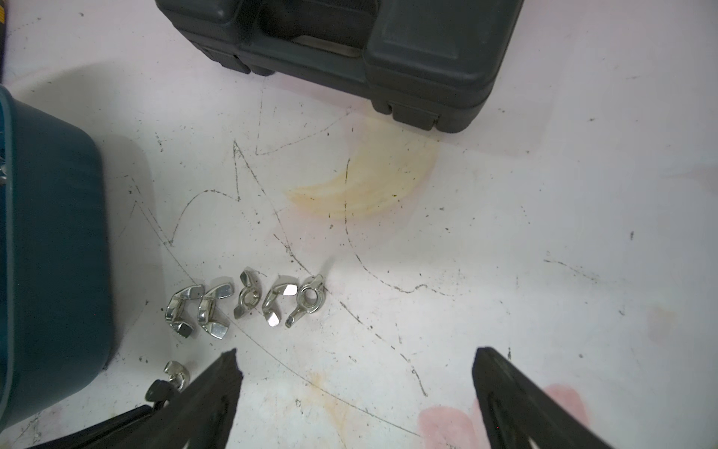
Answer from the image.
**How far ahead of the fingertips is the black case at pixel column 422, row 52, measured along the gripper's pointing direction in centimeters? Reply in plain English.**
Around 9 centimetres to go.

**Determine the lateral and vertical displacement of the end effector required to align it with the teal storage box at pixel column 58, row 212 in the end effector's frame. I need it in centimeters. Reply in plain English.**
Translate 23 centimetres left and 1 centimetre up.

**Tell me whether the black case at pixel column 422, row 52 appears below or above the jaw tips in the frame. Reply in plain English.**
In the frame, the black case at pixel column 422, row 52 is above the jaw tips.

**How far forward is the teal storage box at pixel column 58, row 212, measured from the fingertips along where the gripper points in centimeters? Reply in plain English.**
About 11 centimetres along the axis.

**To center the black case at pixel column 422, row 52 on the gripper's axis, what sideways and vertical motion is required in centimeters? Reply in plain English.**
You'd go 3 centimetres right and 10 centimetres up.

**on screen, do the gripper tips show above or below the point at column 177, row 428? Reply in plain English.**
The gripper tips appear above the point at column 177, row 428 in the picture.

